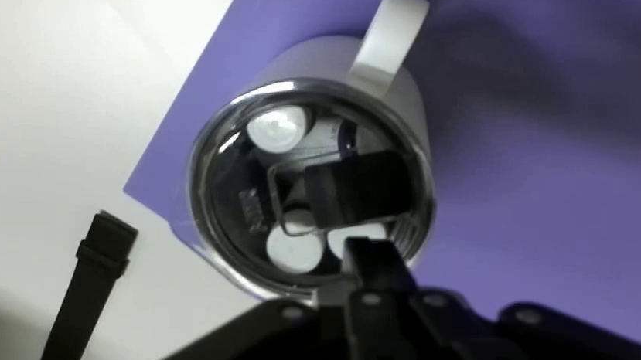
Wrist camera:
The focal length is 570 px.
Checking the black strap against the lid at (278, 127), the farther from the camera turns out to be the black strap.
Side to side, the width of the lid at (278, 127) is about 0.021 m.
